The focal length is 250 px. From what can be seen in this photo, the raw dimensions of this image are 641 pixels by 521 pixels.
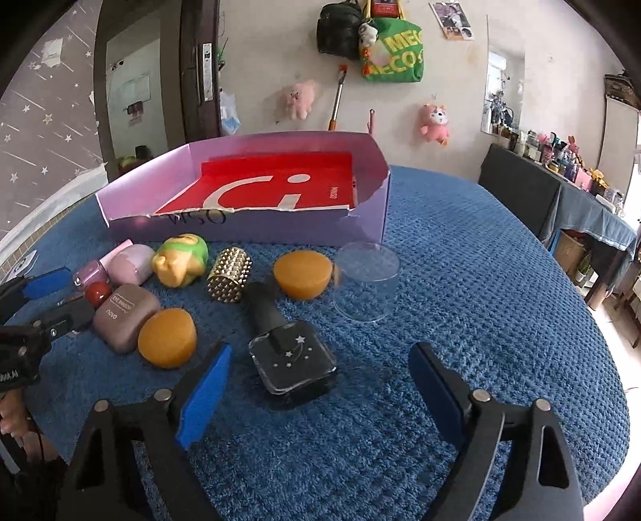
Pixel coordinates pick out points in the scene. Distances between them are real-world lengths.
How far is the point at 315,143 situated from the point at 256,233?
22.2 cm

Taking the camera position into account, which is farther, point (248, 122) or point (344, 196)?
point (248, 122)

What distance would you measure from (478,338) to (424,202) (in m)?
0.210

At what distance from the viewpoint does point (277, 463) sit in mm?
82

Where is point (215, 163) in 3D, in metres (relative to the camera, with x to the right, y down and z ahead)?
(-0.176, -0.192, 0.352)

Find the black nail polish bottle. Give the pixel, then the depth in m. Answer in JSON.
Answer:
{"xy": [295, 363], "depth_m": 0.102}

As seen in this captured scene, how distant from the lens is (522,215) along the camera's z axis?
866 millimetres

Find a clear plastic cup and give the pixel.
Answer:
(367, 287)

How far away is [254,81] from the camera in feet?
3.432

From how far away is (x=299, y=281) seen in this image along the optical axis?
0.149 m

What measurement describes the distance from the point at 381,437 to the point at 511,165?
1434 millimetres

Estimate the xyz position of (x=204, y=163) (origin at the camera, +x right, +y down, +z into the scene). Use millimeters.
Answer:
(-198, -196, 353)

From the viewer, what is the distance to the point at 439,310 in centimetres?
14.8

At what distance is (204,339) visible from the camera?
5.16 inches

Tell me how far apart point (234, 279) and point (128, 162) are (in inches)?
190.29

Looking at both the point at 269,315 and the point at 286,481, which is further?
the point at 269,315

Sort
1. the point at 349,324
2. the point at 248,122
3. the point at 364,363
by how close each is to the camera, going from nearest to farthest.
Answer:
the point at 364,363
the point at 349,324
the point at 248,122

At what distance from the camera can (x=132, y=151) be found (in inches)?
119.68

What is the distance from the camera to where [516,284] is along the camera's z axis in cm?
16.7
